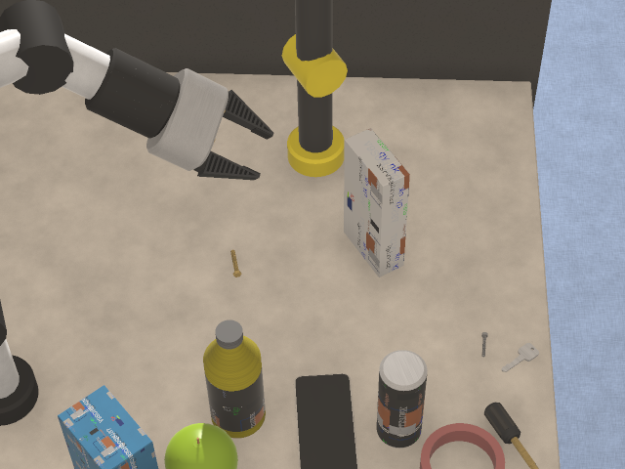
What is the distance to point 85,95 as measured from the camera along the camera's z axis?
51.25 inches

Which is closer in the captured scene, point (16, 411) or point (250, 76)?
point (16, 411)

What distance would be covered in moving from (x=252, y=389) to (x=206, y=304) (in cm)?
22.0

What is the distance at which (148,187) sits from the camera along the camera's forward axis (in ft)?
5.837

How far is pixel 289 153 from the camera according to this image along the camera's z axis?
5.838 feet

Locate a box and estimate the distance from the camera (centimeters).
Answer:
(375, 201), 157.7 centimeters

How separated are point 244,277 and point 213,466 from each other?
1.047 ft

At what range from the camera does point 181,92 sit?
1.322 meters

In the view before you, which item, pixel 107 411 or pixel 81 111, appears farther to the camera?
pixel 81 111

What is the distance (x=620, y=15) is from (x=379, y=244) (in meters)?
1.704

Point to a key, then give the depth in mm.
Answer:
(523,355), 1595 mm

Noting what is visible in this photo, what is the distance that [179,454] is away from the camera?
1.439 m

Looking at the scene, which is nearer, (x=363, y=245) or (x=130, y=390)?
(x=130, y=390)

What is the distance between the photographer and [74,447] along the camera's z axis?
1.377 metres

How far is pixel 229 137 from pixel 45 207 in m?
0.275

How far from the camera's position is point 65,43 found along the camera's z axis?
1.272 meters

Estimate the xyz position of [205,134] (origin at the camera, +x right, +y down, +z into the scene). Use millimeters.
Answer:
(-109, -102, 1327)

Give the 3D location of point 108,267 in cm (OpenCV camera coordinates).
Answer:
(-26.6, 4.3, 169.3)

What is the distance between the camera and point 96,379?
5.201ft
